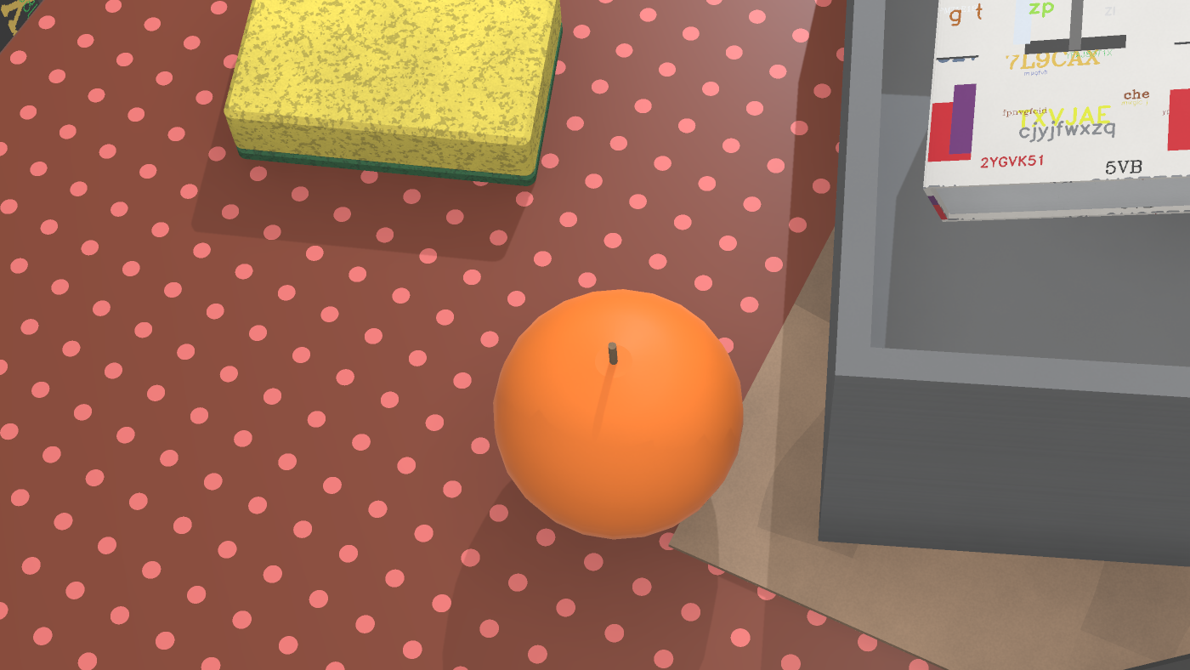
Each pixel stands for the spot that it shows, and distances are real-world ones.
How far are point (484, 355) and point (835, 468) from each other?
5.78 inches

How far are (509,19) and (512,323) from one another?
0.363 feet

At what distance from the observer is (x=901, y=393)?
0.628 m

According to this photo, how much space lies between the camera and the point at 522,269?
2.569 feet

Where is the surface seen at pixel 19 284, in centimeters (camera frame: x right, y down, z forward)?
(-20.3, -1.8, 79.0)

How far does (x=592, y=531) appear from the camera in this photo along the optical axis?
699mm

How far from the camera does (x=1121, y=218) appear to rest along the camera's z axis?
2.543 feet

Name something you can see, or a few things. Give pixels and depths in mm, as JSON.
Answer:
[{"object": "sponge", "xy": [398, 86], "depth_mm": 785}]

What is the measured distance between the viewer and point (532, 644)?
71.8 cm

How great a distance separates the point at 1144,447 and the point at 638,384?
0.491 feet

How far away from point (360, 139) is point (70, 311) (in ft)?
0.388

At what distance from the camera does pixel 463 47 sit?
792 millimetres

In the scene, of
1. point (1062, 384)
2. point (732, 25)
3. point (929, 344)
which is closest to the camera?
point (1062, 384)

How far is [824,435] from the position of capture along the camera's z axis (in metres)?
0.738

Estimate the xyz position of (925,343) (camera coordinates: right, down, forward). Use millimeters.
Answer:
(112, 3, 756)

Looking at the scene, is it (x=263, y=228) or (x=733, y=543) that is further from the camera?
(x=263, y=228)

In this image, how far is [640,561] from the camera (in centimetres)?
73.0

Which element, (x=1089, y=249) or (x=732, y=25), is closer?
(x=1089, y=249)
